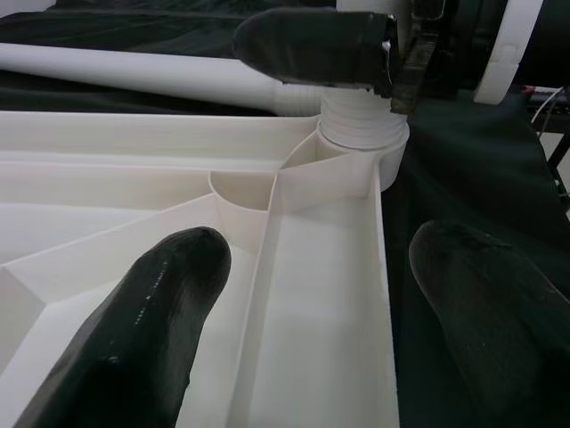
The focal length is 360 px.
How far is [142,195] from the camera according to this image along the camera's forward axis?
20.6 centimetres

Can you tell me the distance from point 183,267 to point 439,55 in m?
0.11

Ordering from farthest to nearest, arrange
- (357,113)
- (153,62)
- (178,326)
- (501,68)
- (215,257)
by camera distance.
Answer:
(153,62) → (357,113) → (501,68) → (215,257) → (178,326)

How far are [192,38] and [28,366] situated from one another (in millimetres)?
406

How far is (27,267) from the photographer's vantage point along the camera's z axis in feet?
0.53

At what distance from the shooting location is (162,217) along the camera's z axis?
17.1 cm

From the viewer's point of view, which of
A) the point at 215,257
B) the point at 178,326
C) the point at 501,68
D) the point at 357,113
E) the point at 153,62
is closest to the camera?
the point at 178,326

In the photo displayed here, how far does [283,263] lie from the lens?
0.587ft

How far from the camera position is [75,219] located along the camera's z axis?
0.20m

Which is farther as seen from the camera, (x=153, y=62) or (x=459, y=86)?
(x=153, y=62)

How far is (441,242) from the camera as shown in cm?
8.7

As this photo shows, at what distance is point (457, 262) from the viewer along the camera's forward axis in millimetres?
78

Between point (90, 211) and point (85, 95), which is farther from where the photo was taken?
point (85, 95)

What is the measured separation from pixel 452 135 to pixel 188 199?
0.20 meters

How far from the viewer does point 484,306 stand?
6.9 cm

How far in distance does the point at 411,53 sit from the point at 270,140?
0.11 meters

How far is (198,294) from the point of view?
0.261 feet

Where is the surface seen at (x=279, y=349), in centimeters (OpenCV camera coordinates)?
(-0.2, 5.5, 14.7)

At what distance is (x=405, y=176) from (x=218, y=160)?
12.0 centimetres

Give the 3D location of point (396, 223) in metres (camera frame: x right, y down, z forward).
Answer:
(0.064, 0.005, 0.206)

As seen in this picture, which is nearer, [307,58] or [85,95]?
[307,58]

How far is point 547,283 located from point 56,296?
0.18 metres

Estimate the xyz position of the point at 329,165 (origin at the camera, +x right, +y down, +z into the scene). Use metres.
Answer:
(0.026, -0.027, 0.199)
